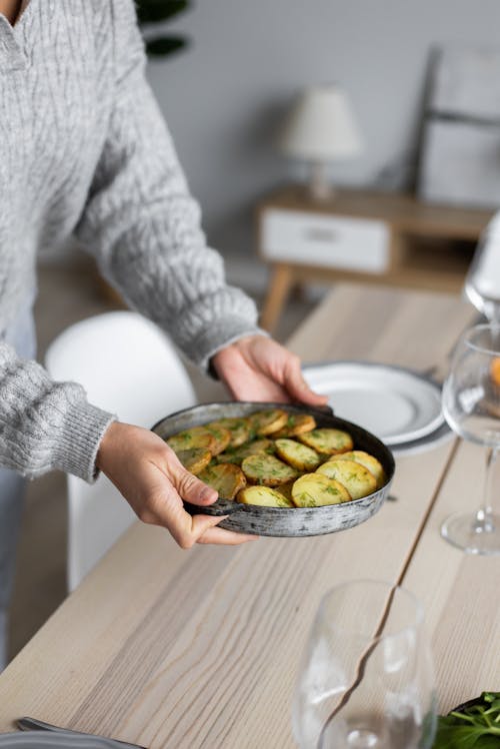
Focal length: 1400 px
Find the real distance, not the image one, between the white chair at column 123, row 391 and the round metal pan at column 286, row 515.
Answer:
About 67 cm
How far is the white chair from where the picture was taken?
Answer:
About 208 cm
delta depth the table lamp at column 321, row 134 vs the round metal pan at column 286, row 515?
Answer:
About 280 cm
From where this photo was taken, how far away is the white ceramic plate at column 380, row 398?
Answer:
About 195 cm
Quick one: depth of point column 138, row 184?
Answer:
About 193 cm
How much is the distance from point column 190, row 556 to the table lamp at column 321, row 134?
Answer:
About 279 cm
